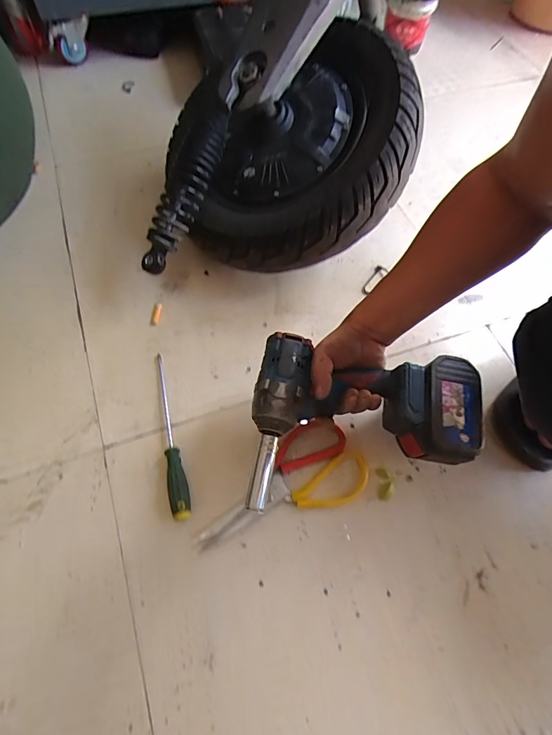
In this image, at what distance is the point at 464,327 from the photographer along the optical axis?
0.615 metres

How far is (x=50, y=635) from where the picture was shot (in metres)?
0.417

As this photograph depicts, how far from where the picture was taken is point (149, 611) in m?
0.432

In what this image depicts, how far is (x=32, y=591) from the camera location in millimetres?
434

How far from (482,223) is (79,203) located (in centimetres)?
63.9

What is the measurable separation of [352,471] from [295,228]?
0.330 meters

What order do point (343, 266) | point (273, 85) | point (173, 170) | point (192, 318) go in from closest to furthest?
point (273, 85) → point (173, 170) → point (192, 318) → point (343, 266)

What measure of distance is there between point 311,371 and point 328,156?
0.310m

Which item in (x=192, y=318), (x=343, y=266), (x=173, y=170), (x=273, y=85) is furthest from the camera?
(x=343, y=266)

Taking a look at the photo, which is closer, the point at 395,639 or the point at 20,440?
the point at 395,639

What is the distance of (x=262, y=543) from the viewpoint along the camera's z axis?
465 mm

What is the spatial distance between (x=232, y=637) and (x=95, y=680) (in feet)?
0.466

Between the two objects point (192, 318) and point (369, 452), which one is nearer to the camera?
point (369, 452)

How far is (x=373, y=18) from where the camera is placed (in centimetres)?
63.2

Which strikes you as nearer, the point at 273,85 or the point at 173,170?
the point at 273,85

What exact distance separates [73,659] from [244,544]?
20.5 centimetres

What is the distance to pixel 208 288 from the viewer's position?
0.632 meters

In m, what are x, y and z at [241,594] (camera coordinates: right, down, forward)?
(-0.039, 0.256, 0.443)

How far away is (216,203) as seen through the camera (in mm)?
566

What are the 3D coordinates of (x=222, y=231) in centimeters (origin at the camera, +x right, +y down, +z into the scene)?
(-7.7, -19.7, 57.0)

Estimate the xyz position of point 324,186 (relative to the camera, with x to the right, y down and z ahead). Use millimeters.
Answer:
(65, -242, 523)

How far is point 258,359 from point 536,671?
48.2cm

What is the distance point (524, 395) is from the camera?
0.322 metres
